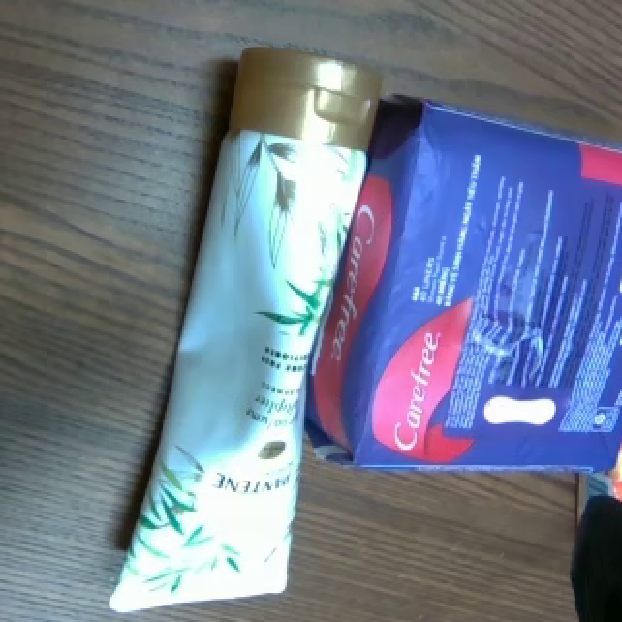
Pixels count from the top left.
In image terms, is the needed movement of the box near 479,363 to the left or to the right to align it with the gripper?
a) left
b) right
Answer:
a
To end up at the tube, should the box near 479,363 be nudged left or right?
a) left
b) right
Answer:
a
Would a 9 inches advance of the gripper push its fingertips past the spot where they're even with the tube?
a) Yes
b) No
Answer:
a
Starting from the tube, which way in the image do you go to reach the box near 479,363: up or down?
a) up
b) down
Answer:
a
